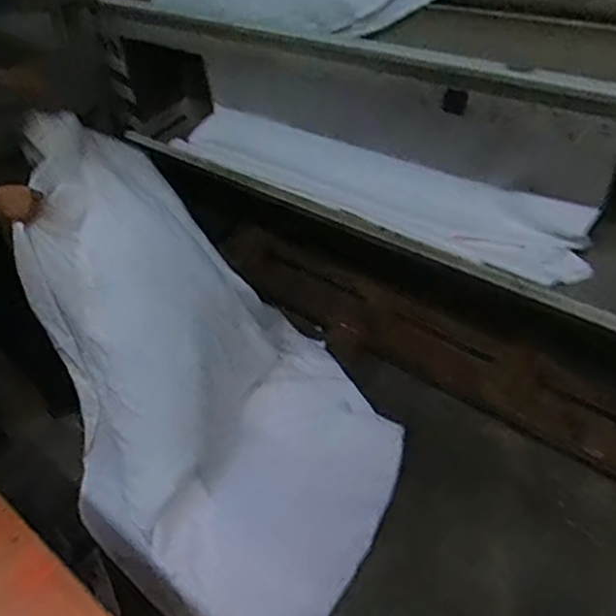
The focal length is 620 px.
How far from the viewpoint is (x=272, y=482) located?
1.567 m

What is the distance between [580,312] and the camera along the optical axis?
1.211 metres

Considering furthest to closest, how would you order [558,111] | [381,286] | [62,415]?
[381,286] > [62,415] > [558,111]

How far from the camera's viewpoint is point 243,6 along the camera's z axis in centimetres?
169.1

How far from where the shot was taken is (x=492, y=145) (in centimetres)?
133.7

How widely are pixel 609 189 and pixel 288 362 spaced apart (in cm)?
96.1

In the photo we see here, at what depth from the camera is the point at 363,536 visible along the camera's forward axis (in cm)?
150.6

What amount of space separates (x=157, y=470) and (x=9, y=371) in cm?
54.7

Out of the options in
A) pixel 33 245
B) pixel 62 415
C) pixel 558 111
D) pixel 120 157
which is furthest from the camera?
pixel 62 415

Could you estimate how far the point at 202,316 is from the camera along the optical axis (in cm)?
158.6

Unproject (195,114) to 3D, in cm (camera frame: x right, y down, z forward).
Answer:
(-43.0, -73.7, 231.6)

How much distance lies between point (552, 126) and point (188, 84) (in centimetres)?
148.0

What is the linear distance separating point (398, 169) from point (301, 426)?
28.58 inches

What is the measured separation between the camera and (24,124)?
1610mm

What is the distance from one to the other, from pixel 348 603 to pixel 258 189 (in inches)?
41.54

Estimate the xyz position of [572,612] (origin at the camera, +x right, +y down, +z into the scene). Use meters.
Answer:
(0.601, 0.691, 1.437)

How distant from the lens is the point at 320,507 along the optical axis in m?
1.540

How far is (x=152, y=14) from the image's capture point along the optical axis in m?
1.603

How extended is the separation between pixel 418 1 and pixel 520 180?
45.5cm

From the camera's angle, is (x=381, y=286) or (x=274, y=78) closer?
(x=274, y=78)

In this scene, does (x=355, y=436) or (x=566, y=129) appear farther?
(x=355, y=436)

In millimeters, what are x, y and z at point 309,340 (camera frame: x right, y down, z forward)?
(5, 106, 1996)

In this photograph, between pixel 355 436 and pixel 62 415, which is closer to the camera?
pixel 355 436
